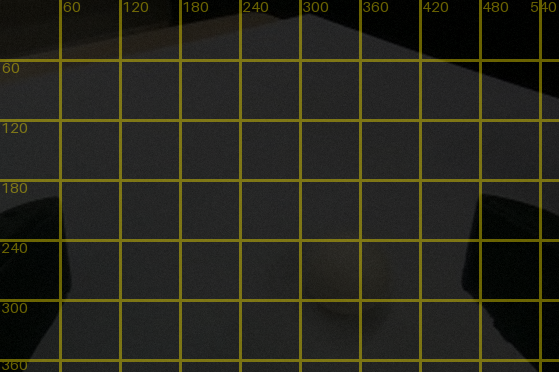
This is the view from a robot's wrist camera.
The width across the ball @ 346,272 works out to four centimetres.
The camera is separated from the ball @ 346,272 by eighteen centimetres.
